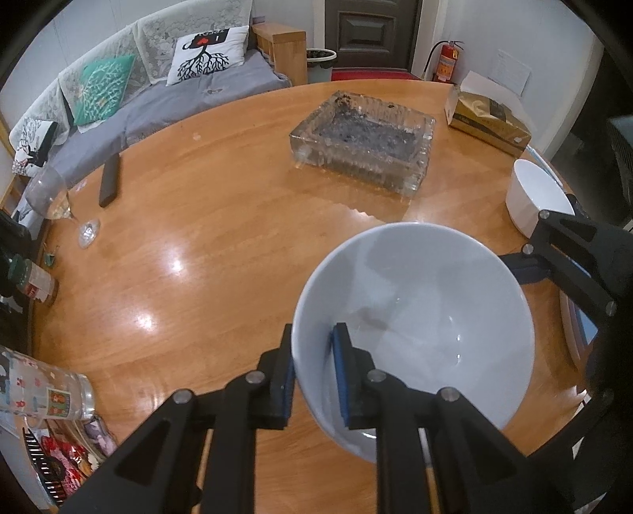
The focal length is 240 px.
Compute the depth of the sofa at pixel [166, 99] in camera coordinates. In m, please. 0.660 m
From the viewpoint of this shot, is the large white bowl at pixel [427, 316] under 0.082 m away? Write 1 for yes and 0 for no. 0
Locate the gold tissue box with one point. [486, 115]
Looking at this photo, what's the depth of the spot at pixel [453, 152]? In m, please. 0.291 m
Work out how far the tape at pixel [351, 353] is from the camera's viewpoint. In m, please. The camera can't see the tape from here.
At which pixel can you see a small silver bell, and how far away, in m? I can't spot any small silver bell.
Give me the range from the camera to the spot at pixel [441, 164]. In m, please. 0.276 m
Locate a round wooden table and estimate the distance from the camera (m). [206, 253], 0.221 m
